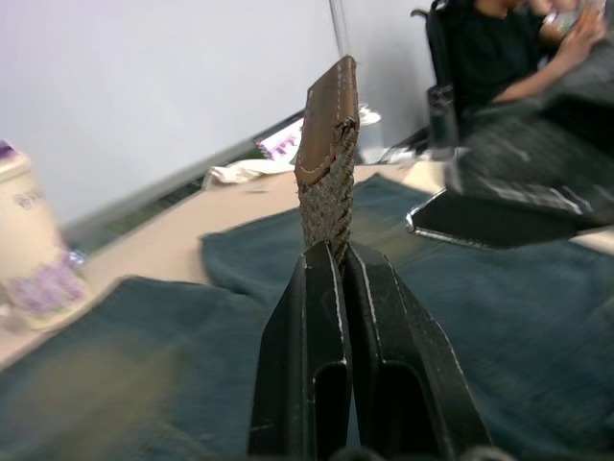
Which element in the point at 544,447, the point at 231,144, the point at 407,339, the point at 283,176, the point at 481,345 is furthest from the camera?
the point at 231,144

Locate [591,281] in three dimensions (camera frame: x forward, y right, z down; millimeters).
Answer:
(278, 211, 38)

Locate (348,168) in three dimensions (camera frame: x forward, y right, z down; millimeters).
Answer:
(96, 10, -16)

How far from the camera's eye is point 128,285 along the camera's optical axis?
40.1cm

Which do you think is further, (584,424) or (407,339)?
(584,424)

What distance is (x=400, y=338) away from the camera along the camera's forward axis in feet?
0.206

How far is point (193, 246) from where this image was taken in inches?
19.13

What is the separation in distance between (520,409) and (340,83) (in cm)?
20.1

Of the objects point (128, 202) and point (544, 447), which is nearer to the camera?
point (544, 447)

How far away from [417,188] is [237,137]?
54.9 cm

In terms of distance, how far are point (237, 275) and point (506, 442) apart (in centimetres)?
26.2

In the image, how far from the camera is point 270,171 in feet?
2.262

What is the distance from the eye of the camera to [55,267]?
1.181ft

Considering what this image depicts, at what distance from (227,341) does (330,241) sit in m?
0.229

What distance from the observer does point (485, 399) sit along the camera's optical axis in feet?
0.707

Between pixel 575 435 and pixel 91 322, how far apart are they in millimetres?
385

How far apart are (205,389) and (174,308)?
0.343 feet

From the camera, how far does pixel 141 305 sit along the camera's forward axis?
36.5 centimetres

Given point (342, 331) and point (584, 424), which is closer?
point (342, 331)

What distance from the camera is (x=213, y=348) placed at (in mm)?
298

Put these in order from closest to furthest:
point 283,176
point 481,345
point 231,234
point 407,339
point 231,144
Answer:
1. point 407,339
2. point 481,345
3. point 231,234
4. point 283,176
5. point 231,144

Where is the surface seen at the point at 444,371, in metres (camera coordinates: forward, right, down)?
(0.060, 0.022, 0.022)

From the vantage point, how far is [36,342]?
1.173 feet
